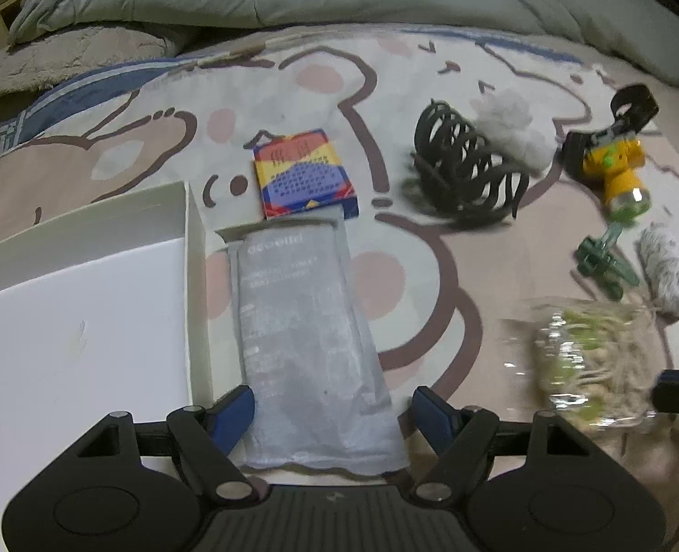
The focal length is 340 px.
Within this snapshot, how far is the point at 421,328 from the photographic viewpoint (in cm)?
18.2

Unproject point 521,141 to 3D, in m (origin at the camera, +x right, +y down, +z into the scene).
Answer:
(0.153, -0.118, 0.241)

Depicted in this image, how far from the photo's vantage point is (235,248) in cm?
20.1

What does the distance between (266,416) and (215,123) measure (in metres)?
0.264

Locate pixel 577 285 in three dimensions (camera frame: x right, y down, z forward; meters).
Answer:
(0.164, 0.002, 0.192)

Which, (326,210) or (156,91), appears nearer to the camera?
(326,210)

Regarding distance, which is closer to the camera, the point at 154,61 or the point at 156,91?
the point at 156,91

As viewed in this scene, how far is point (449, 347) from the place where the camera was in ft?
0.575

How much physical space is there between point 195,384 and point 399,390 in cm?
10.0

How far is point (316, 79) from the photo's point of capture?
0.294 m

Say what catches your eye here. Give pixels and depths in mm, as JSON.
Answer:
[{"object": "white box", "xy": [77, 300], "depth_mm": 190}, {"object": "card pack", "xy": [302, 179], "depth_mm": 224}, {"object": "grey sachet", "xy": [307, 336], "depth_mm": 162}]

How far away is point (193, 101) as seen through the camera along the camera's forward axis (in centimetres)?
29.5

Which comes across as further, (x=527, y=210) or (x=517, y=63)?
(x=517, y=63)

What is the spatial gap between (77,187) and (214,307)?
0.728ft

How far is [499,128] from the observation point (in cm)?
24.6

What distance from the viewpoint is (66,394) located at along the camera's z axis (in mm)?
155

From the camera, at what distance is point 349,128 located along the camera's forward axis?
26.9cm

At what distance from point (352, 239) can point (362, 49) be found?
0.244 meters
